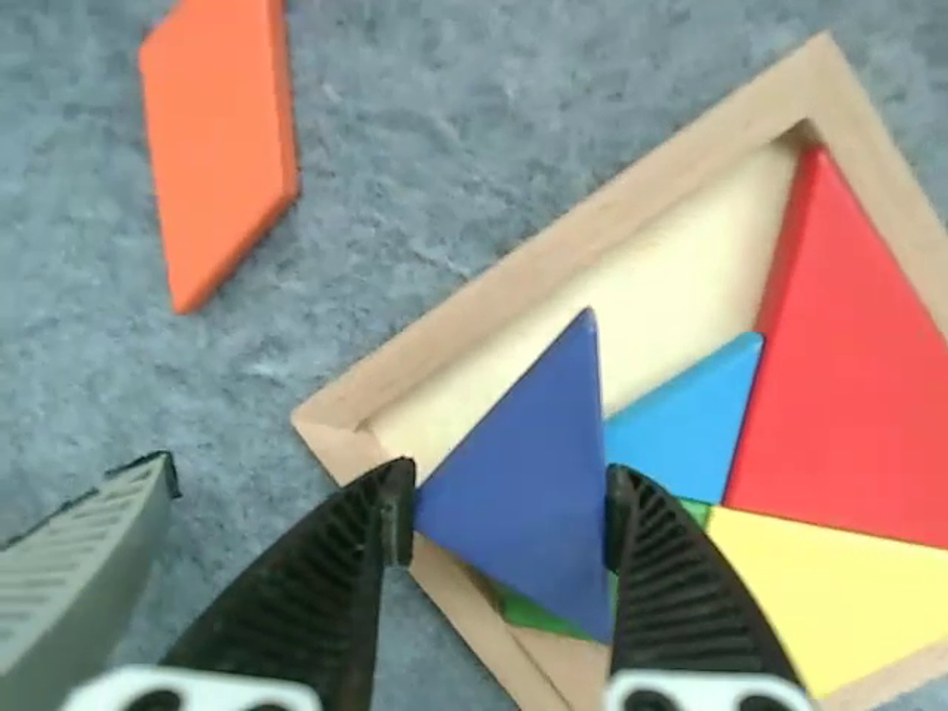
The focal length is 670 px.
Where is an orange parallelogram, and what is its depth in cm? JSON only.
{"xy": [219, 141], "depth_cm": 12.3}
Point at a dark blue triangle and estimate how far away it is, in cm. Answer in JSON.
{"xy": [541, 430], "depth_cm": 11.0}
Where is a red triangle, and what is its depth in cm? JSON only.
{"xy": [845, 385], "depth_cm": 12.2}
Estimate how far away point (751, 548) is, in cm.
13.2
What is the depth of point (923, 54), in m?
0.118
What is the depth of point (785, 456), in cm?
12.6
